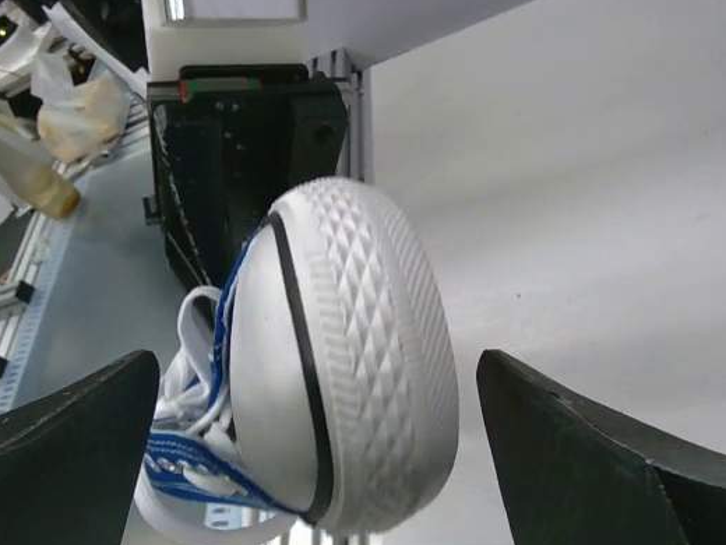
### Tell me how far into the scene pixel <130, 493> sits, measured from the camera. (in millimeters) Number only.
121

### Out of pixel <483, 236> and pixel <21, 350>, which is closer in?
pixel <483, 236>

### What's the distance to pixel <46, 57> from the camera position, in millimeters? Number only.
916

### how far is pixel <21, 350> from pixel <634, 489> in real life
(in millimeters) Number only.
815

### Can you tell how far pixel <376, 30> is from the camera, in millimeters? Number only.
750

